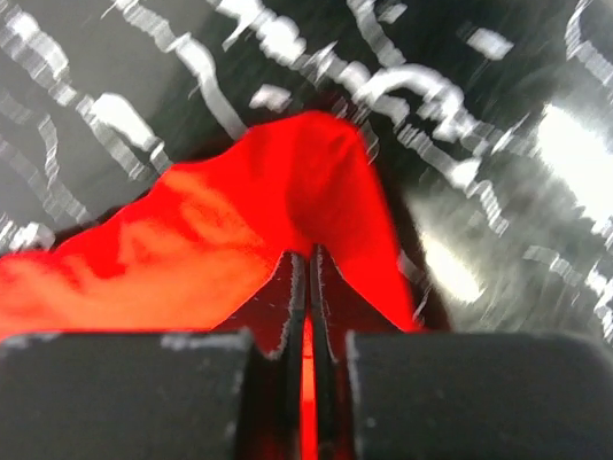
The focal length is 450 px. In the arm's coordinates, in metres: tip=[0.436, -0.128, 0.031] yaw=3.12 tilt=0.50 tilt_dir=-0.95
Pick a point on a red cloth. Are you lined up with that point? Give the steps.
Red cloth: pixel (175, 263)
Spot straight below the gripper: (320, 233)
Gap right in the image ≈ -0.065 m
Gap up in the image ≈ -0.026 m
Image right, in the arm's axes = (cos(yaw), sin(yaw)) = (cos(3.12), sin(3.12)) = (-1.000, 0.022)
Image up, in the arm's axes = (-sin(yaw), cos(yaw)) = (-0.022, -1.000)
Move = gap right * image right + gap up * image up = -0.065 * (-1.000, 0.022) + (-0.026) * (-0.022, -1.000) = (0.066, 0.025) m
New position = tip + move = (0.436, -0.128) + (0.066, 0.025) = (0.502, -0.103) m
Length of the move = sqrt(0.066^2 + 0.025^2) = 0.071 m
Lined up (within 0.02 m)? 0.071 >= 0.02, so no
